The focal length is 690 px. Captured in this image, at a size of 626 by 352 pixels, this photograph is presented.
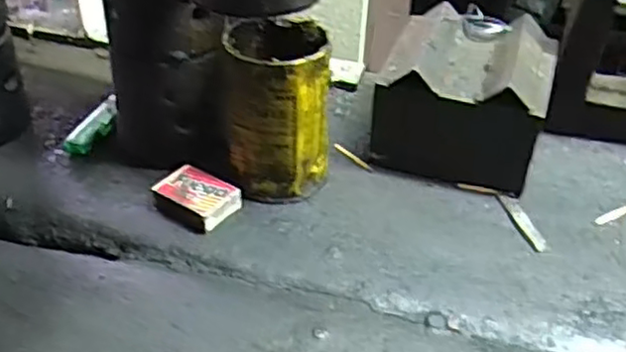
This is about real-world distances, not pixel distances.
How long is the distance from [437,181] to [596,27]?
16.5 centimetres

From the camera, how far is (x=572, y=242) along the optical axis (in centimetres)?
47.5

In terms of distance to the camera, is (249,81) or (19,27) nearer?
(249,81)

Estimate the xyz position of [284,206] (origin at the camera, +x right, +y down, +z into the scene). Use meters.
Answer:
(-0.021, 0.022, 0.495)

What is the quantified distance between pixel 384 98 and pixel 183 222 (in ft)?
0.56

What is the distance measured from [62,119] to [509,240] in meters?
0.39

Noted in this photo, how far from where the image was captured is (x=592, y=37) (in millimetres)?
524

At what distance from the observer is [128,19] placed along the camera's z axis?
472 mm

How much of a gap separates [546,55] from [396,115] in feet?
0.41

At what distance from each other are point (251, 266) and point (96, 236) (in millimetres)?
115

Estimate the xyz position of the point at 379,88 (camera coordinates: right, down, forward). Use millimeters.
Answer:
(48, -64, 502)

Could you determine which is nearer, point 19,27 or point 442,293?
point 442,293

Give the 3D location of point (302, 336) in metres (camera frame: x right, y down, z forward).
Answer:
(-0.006, 0.095, 0.403)

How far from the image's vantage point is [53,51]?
692mm

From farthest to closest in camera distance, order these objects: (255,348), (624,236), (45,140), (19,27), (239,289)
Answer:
(19,27) → (45,140) → (624,236) → (239,289) → (255,348)

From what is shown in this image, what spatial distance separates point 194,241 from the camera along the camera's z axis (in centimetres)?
46.6

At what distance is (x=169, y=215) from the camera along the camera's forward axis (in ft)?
1.58

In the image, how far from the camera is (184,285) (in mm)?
438

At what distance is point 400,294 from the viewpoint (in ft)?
1.41

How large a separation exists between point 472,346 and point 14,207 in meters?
0.34

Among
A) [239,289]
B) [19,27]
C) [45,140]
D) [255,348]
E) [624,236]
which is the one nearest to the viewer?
[255,348]

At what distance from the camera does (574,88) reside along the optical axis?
0.55 m

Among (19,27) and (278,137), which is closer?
(278,137)
